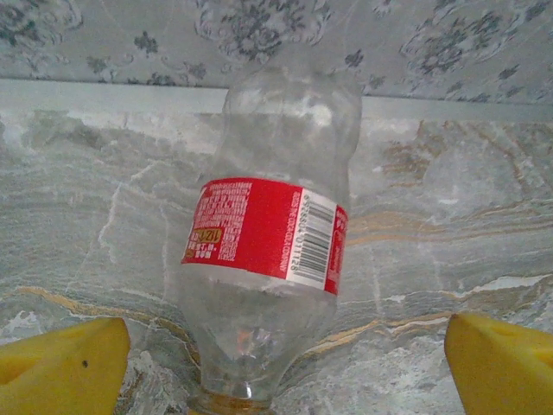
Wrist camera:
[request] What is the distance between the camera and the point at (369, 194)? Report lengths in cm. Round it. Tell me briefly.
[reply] Depth: 19 cm.
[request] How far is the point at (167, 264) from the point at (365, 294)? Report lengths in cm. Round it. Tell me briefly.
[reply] 10 cm
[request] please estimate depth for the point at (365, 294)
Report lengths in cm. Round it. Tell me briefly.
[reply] That's 17 cm.
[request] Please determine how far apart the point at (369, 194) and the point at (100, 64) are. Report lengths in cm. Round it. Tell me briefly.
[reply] About 16 cm apart.
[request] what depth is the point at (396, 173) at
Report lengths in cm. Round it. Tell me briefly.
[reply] It's 20 cm away.
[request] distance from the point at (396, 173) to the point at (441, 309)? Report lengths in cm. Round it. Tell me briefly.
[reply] ~8 cm
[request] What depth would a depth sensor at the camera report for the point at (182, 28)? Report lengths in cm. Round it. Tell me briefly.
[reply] That's 16 cm.
